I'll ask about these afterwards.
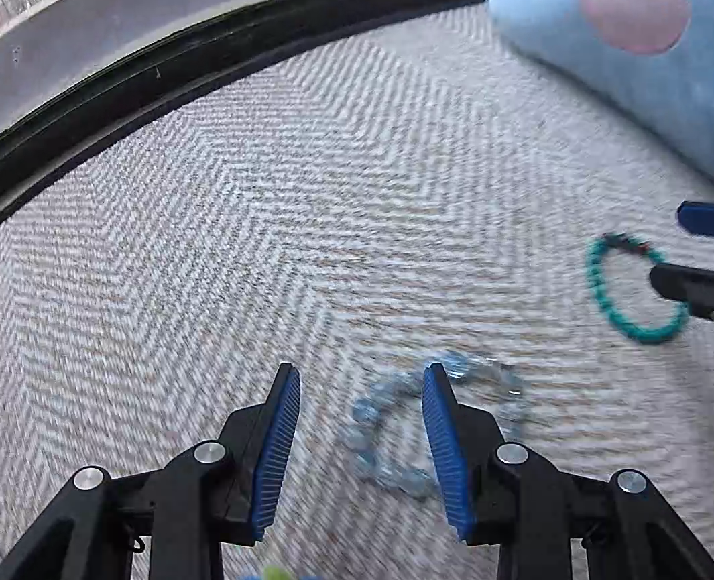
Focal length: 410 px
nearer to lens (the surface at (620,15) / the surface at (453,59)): The surface at (620,15)
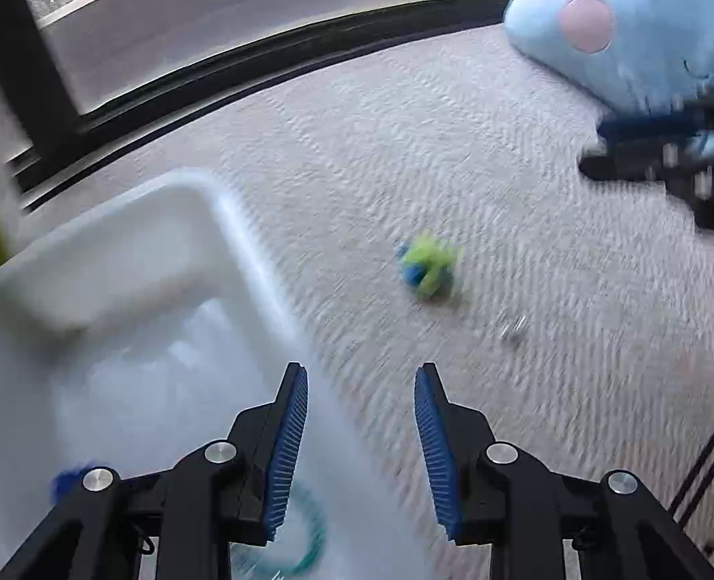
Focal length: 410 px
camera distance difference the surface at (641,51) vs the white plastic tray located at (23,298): 7.2 centimetres
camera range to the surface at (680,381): 22.3 centimetres
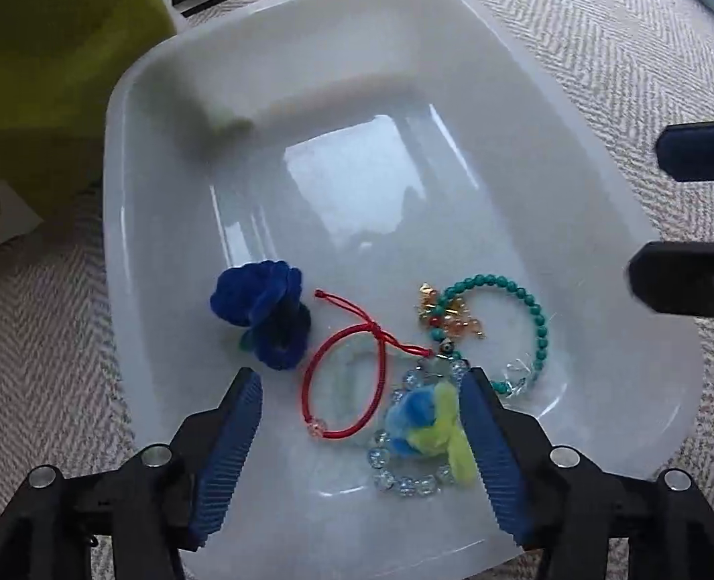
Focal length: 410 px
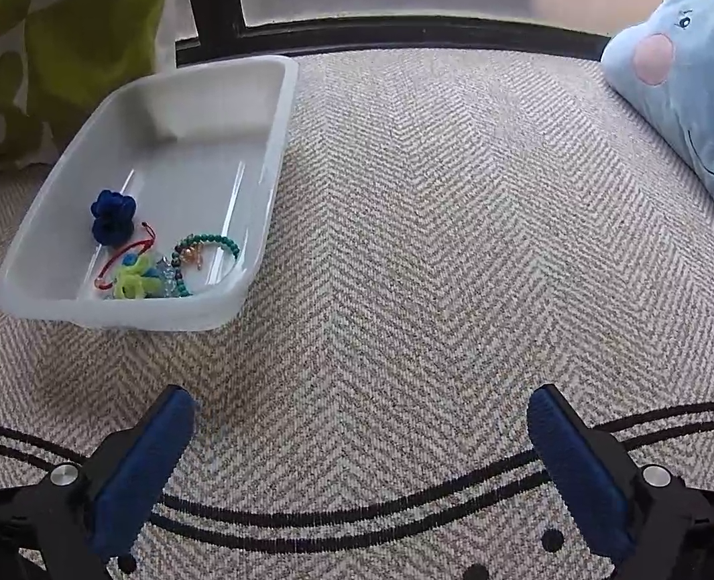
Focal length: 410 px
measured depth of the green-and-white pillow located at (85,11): 30.6 centimetres
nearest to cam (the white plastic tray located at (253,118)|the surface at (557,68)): The white plastic tray located at (253,118)
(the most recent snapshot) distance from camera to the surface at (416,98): 42.1 centimetres
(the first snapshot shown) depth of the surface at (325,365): 15.9 centimetres
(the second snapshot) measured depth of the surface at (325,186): 32.4 centimetres
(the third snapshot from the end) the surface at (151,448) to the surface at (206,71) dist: 38.8 centimetres
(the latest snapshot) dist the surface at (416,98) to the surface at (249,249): 30.8 centimetres
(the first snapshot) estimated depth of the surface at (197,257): 18.7 centimetres
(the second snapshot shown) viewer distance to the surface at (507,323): 25.6 centimetres
